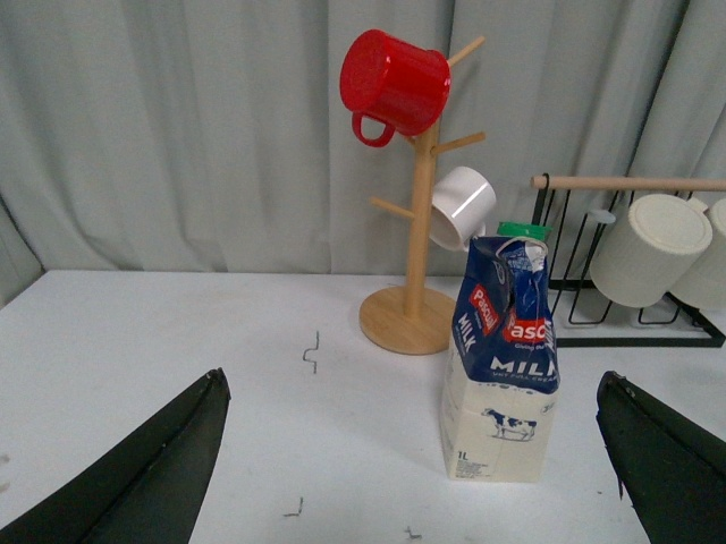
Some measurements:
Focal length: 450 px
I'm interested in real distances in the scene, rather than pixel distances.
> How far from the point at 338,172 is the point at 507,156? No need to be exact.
19 cm
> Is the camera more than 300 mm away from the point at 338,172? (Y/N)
Y
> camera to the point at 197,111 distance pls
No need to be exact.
49 cm
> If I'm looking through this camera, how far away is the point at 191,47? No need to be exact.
44 cm
